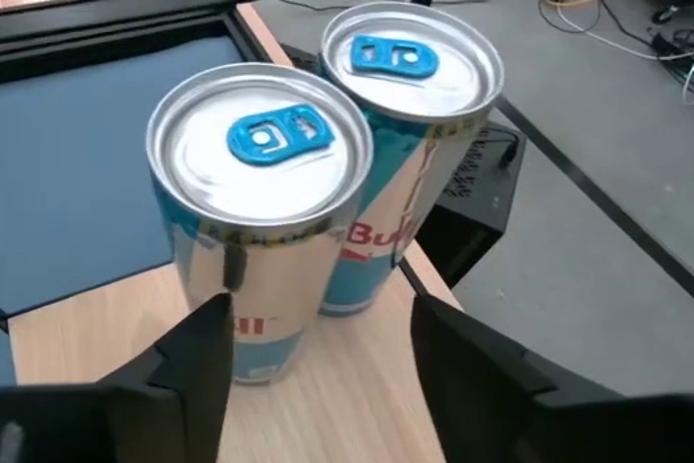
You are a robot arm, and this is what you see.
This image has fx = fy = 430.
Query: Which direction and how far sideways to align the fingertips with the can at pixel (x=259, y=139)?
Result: Left by 1.7 cm.
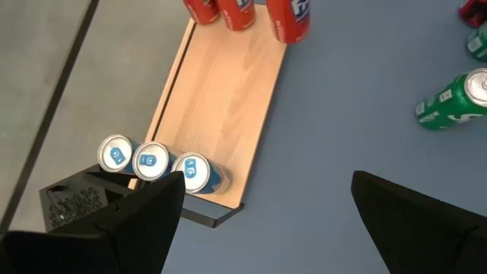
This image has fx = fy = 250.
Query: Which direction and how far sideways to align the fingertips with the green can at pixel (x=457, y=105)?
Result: Right by 29.1 cm.
